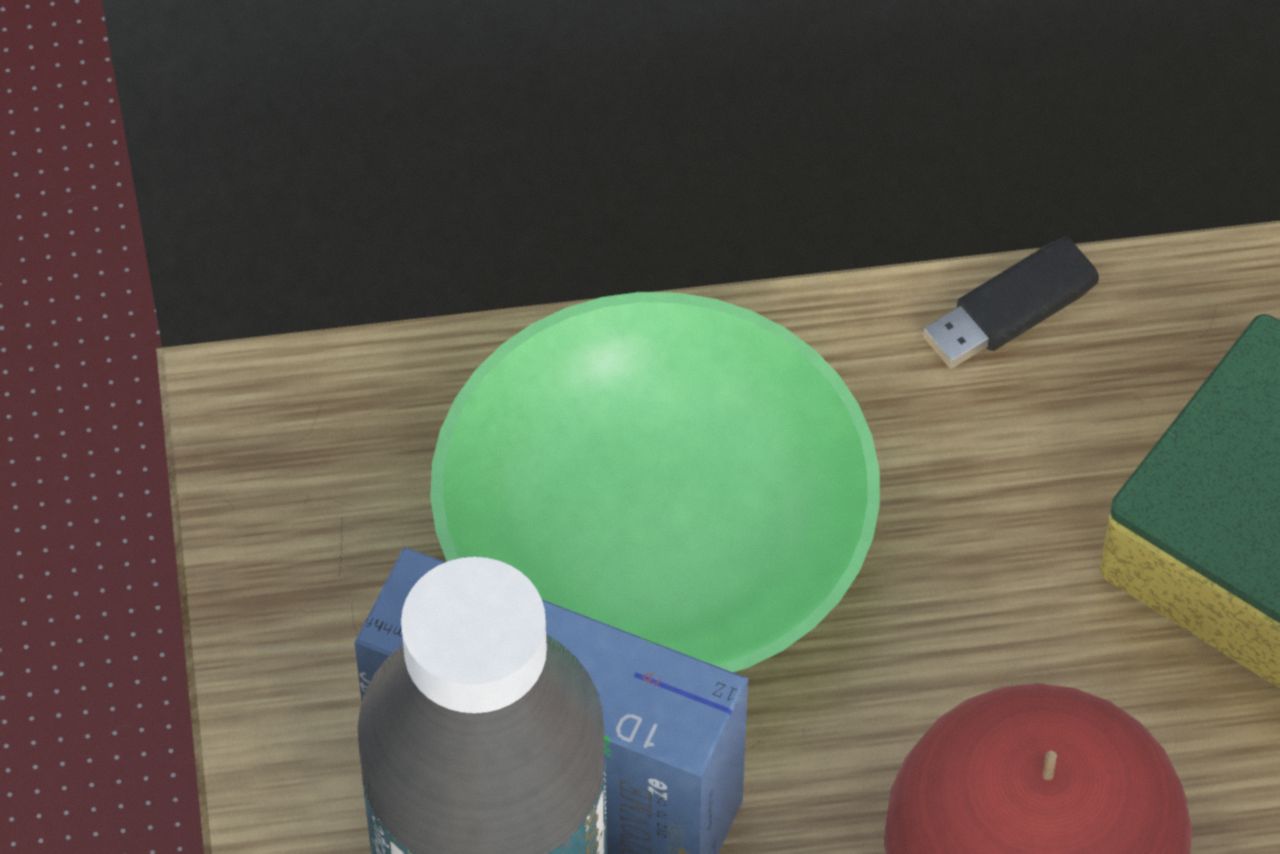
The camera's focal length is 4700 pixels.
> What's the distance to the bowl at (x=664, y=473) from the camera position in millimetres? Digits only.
1183
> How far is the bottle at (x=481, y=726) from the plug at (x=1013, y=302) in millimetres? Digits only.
265
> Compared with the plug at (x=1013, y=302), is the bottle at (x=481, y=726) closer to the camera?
Yes.
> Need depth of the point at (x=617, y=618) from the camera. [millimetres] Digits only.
1163
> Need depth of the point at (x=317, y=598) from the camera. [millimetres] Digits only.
1170
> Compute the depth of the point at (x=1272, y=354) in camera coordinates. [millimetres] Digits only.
1162
